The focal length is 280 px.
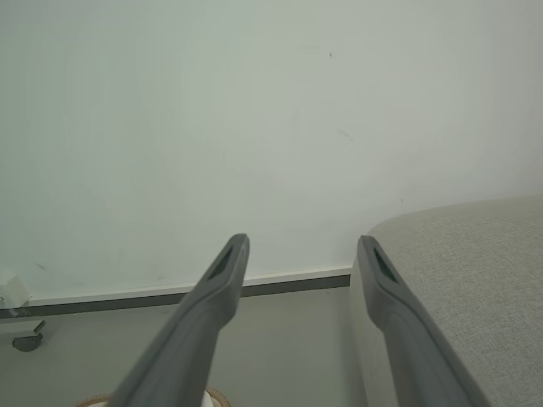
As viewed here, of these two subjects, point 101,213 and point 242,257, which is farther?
point 101,213

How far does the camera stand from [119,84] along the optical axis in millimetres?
632

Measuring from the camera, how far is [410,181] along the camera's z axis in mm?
638

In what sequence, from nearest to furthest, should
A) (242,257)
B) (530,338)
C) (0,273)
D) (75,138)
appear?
(242,257) → (530,338) → (75,138) → (0,273)

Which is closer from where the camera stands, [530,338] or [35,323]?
[530,338]

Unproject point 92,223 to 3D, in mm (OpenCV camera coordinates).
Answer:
(-470, 55, 779)

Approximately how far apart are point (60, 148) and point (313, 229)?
629mm

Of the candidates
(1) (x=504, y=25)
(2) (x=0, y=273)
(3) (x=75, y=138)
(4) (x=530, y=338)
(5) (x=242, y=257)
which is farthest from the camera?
(2) (x=0, y=273)

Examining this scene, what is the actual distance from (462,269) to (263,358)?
512mm

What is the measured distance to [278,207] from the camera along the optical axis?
704mm

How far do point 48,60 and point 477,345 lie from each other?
86.9cm

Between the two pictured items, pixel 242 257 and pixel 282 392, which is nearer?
pixel 242 257

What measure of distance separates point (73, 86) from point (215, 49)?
1.053ft

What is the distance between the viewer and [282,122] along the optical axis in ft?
2.04

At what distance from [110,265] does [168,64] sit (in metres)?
0.57

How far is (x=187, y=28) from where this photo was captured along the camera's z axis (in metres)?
0.57

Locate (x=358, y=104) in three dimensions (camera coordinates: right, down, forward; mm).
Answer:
(185, -211, 587)

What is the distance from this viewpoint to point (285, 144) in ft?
2.10

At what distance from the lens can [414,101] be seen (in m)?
0.57

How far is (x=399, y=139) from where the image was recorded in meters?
0.60

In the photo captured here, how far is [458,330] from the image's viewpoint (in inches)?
8.77

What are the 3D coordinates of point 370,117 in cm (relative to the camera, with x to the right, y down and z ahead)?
(21.5, -18.8, 59.4)

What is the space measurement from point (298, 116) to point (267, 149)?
0.333ft
